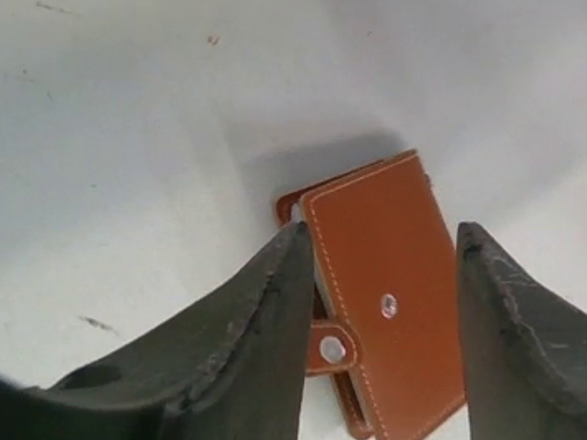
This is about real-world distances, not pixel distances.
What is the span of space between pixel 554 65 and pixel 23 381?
28.7 centimetres

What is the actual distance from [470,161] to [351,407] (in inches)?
5.00

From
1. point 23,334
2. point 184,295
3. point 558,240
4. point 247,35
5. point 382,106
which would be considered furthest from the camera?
point 558,240

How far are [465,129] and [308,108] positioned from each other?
0.083 m

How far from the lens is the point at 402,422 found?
0.890 ft

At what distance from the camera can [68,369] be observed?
256mm

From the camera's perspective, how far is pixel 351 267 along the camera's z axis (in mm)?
265

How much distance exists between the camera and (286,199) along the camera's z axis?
0.277 metres

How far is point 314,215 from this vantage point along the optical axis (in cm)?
25.9

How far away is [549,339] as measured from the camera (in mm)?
83

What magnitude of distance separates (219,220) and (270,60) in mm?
71

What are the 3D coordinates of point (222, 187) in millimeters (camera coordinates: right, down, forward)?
(-27, -13, 283)

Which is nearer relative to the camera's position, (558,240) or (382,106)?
(382,106)

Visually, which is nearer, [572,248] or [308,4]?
[308,4]

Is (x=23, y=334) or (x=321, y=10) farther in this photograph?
(x=321, y=10)

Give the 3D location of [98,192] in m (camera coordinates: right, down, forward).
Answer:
(-0.069, -0.010, 0.265)

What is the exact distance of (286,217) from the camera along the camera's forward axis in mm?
276

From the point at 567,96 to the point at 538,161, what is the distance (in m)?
0.046

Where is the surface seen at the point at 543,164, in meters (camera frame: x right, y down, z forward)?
(0.129, -0.028, 0.352)

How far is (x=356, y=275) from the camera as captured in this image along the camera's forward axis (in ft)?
0.871

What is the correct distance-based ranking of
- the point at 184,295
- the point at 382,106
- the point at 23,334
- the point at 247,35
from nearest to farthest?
the point at 23,334
the point at 184,295
the point at 247,35
the point at 382,106

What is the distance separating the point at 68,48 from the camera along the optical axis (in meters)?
0.266

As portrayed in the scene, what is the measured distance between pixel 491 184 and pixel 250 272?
0.245 metres
